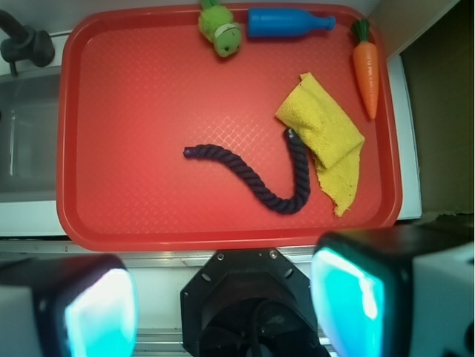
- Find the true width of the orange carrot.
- approximately 2.6 cm
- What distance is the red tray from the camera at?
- approximately 28.9 cm
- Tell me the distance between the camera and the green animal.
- approximately 27.5 cm
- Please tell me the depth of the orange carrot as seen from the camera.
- approximately 28.0 cm
